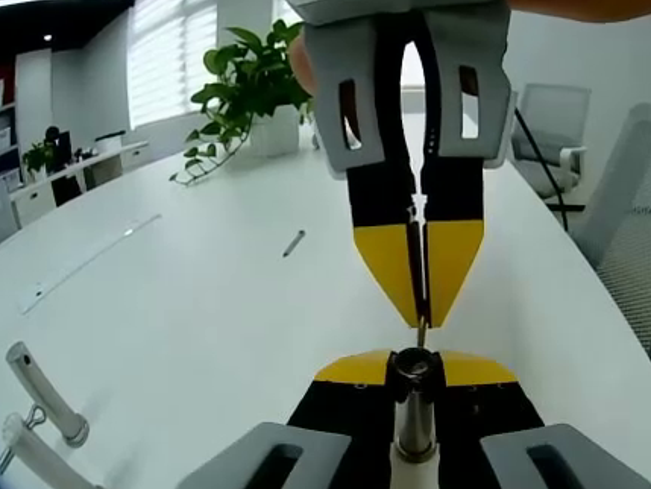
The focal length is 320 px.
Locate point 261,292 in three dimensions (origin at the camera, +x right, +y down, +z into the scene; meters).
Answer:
(-0.053, 0.039, 0.257)

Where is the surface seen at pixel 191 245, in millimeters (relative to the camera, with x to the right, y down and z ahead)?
(-162, 4, 361)

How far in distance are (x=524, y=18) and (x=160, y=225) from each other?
2.39 m

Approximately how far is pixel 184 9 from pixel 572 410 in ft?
12.74

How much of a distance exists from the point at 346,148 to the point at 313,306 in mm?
144

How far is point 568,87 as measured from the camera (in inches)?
46.79

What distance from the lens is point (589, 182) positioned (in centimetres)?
174.2

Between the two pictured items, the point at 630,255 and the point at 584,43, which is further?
the point at 584,43

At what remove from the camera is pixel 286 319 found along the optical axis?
223 mm

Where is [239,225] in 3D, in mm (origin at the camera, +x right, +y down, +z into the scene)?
(-112, -22, 400)

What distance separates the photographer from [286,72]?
2.151 ft

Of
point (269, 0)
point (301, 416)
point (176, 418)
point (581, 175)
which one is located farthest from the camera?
point (269, 0)

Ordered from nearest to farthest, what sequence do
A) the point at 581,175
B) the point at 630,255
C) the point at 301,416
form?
1. the point at 301,416
2. the point at 630,255
3. the point at 581,175

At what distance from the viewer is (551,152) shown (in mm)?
1336

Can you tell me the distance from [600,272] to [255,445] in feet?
1.02

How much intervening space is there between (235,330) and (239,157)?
76.0 centimetres

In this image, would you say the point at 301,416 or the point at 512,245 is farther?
the point at 512,245

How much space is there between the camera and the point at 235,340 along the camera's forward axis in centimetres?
20.8

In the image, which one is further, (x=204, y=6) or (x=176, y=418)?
(x=204, y=6)

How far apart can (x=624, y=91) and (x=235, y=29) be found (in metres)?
2.48

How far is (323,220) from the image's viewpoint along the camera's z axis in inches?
14.81

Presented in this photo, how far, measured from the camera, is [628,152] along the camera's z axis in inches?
7.27

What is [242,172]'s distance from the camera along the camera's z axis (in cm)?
69.0
